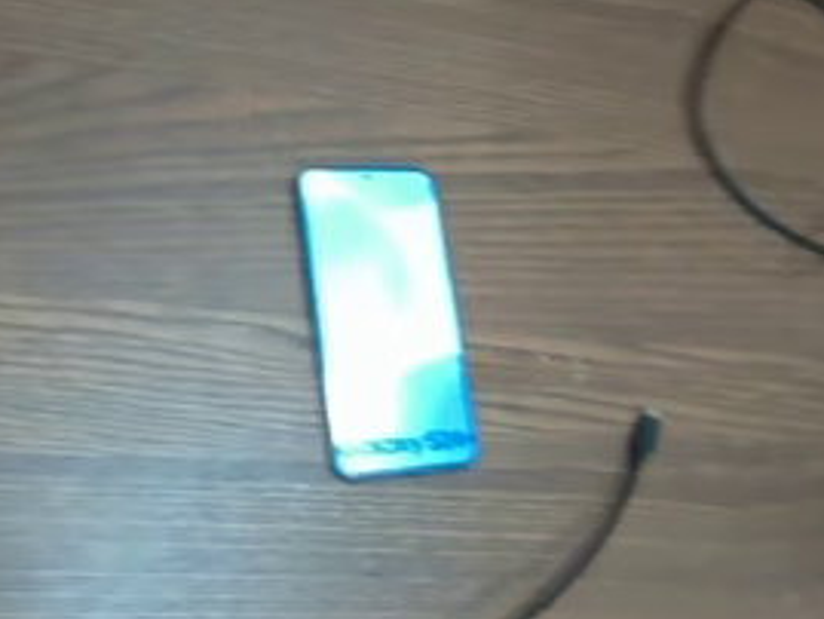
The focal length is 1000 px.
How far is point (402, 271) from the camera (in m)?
0.501
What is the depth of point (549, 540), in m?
0.509
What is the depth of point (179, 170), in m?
0.482
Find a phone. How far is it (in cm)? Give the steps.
Pixel: (375, 234)
Opposite edges: (368, 171), (408, 472)
Size in pixels = sqrt((408 - 368)^2 + (472 - 171)^2) = 304 px
Physical size ≈ 15.4 cm
Depth = focal length * physical size / size in pixels = 1000 * 15.4 / 304 = 50.7 cm
